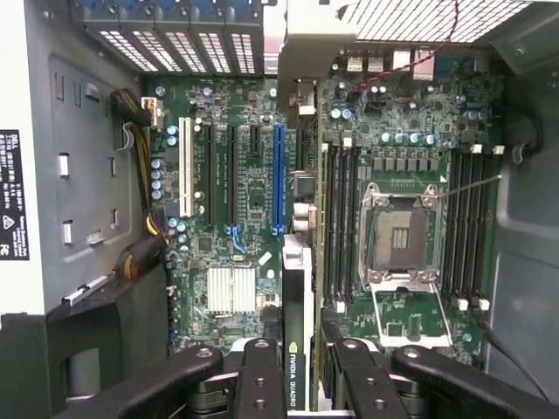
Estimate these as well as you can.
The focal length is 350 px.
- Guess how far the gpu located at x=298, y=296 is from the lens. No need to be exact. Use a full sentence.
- The camera sees the gpu located at x=298, y=296 at a depth of 129 mm.
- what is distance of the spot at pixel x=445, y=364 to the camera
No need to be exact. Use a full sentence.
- The spot at pixel x=445, y=364 is at a depth of 93 mm.
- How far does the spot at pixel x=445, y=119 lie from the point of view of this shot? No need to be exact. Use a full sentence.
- The range from the camera to the spot at pixel x=445, y=119 is 314 mm.
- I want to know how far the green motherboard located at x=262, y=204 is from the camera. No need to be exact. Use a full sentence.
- Looking through the camera, the green motherboard located at x=262, y=204 is about 318 mm away.
